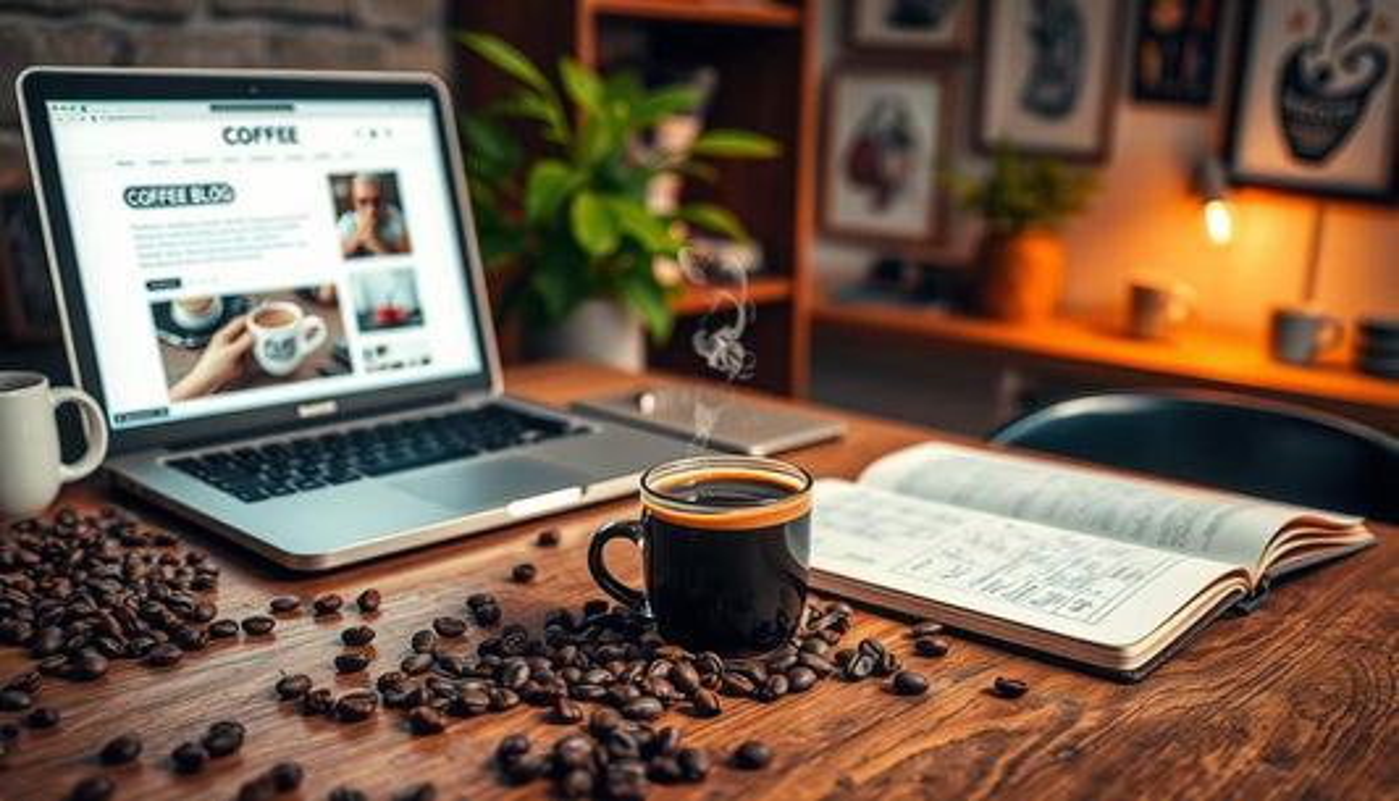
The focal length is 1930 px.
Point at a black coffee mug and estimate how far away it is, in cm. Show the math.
Location: (717, 552)
Edge pixels: (615, 597), (809, 510)
Apparent size = sqrt((809 - 615)**2 + (597 - 510)**2) = 213 px
True size ~ 10.0 cm
Distance = focal length * true size / apparent size = 1930 * 10.0 / 213 = 90.6 cm
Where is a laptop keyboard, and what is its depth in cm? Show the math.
Location: (368, 450)
Edge pixels: (174, 466), (563, 424)
Apparent size = sqrt((563 - 174)**2 + (466 - 424)**2) = 391 px
True size ~ 23.4 cm
Distance = focal length * true size / apparent size = 1930 * 23.4 / 391 = 115.5 cm
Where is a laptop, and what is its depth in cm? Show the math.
Location: (295, 311)
Edge pixels: (32, 69), (536, 516)
Apparent size = sqrt((536 - 32)**2 + (516 - 69)**2) = 674 px
True size ~ 40.8 cm
Distance = focal length * true size / apparent size = 1930 * 40.8 / 674 = 116.8 cm
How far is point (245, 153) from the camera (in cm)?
117.8
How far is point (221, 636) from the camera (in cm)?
94.0
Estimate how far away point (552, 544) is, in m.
1.06
